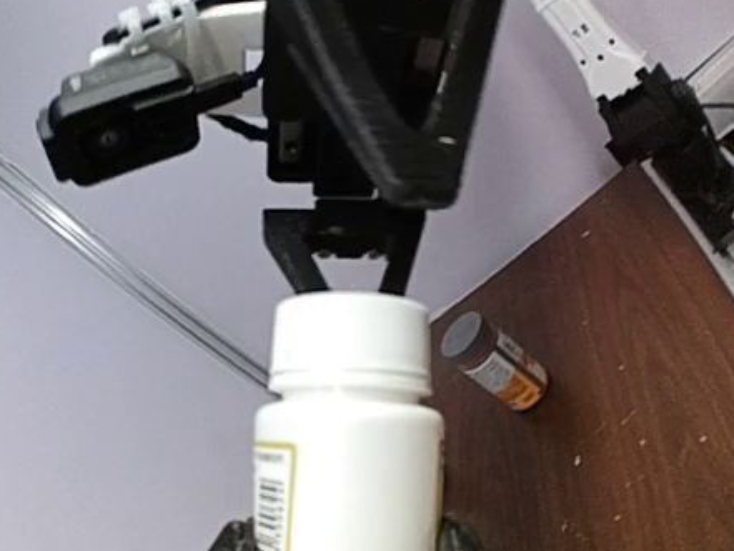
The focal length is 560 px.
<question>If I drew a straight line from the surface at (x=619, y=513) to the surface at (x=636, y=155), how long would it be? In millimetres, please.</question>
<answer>312 millimetres</answer>
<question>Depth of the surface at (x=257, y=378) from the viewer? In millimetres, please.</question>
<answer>1024 millimetres</answer>
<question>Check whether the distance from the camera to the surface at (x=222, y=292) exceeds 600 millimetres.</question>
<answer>yes</answer>
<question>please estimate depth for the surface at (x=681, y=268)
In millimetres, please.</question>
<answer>479 millimetres</answer>
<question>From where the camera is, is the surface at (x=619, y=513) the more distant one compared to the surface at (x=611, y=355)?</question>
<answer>no</answer>
